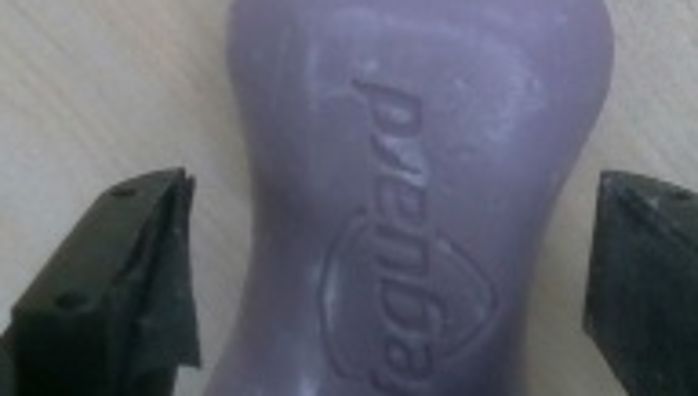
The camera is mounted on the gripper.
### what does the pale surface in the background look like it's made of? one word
wood

### Less than 50 millimetres between the lens and the purple soap bar at (405, 263)? Return a boolean.
False

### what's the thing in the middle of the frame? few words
a purple bar of soap

### The spot at (23, 234) or the spot at (445, 390), which one's closer?
Looks like the spot at (445, 390).

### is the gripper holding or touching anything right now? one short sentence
No, the jaws are open on either side of a purple soap bar without touching it.

### Please tell me the depth of the spot at (503, 49) as seen from the camera.
77 millimetres, roughly.

### Length of the straight line joining the spot at (445, 390) and the purple soap bar at (405, 263)?
roughly 15 millimetres

